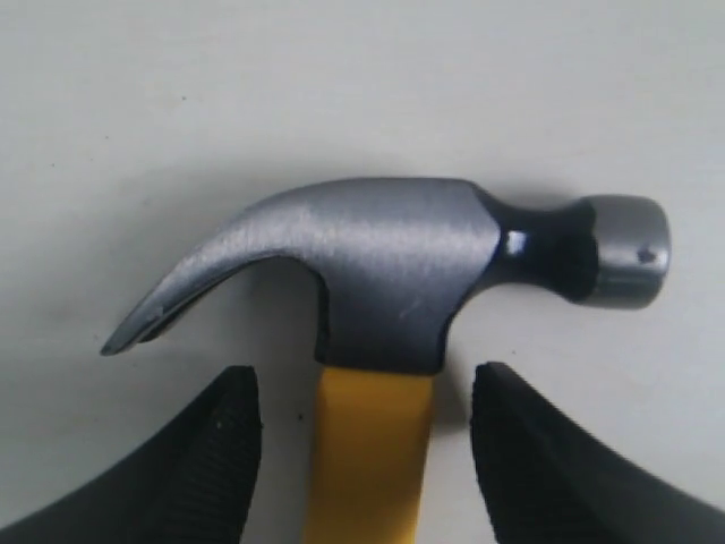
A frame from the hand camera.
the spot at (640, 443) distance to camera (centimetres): 13.1
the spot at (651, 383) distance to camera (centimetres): 13.0
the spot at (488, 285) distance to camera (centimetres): 10.6
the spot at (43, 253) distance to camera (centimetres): 13.6
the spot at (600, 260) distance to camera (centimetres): 10.0
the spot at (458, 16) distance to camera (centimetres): 12.7
